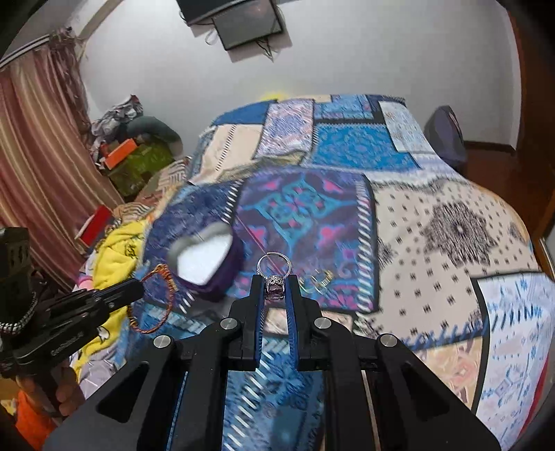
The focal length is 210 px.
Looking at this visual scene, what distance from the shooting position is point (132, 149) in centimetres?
127.4

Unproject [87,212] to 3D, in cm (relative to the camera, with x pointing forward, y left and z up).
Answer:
(132.6, 156.4, 14.5)

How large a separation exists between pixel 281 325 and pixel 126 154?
1652mm

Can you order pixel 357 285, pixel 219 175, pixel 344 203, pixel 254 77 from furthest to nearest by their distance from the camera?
pixel 254 77, pixel 219 175, pixel 344 203, pixel 357 285

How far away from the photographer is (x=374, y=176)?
0.335 meters

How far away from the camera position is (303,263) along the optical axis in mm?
247

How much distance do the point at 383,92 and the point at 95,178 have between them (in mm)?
2317

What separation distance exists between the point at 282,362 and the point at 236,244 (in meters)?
0.148

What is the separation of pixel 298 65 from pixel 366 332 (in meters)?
1.445

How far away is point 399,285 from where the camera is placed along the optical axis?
0.177m

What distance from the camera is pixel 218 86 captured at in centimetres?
124.7

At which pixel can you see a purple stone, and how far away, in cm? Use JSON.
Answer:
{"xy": [274, 290], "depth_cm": 12.2}

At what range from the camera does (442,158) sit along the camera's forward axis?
2.979 ft

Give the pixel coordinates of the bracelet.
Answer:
(153, 298)

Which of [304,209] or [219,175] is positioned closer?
[304,209]

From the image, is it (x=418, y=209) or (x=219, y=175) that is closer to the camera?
(x=418, y=209)

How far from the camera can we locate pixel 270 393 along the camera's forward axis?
0.144m

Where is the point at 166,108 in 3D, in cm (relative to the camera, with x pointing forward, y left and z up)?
(140.5, 85.6, 99.1)

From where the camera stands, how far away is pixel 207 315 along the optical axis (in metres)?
0.222
